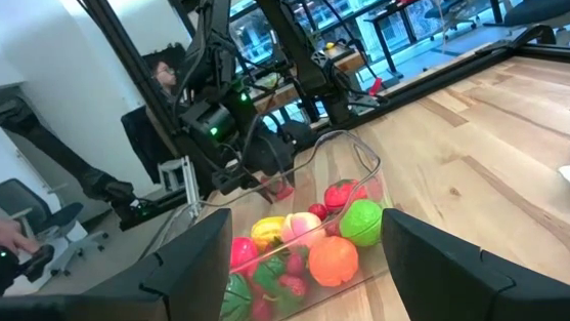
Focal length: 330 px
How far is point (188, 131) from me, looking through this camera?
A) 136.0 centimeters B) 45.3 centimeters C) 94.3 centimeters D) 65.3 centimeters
B
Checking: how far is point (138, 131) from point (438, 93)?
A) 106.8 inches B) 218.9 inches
A
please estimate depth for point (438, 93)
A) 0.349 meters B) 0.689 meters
B
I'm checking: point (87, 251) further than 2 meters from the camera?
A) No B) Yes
B
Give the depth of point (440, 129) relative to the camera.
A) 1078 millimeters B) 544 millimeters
B
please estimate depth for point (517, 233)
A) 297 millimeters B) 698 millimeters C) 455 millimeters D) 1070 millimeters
A
